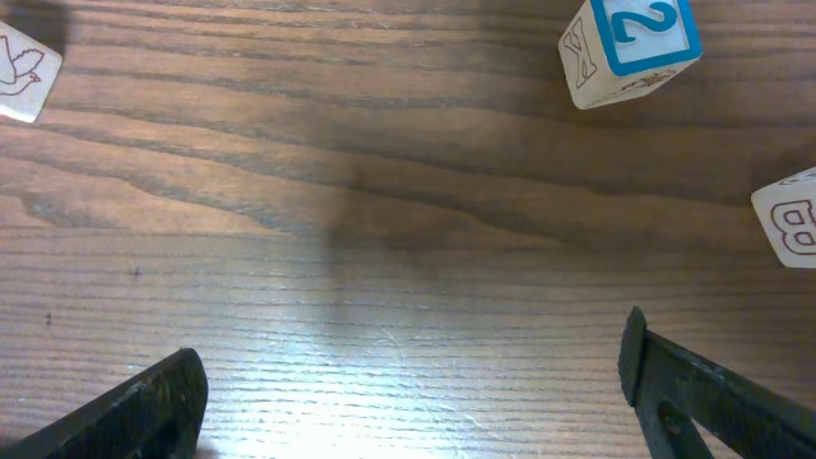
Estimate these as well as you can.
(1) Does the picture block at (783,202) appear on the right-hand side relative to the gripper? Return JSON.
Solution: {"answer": true}
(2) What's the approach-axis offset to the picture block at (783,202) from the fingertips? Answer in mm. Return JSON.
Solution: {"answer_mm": 61}
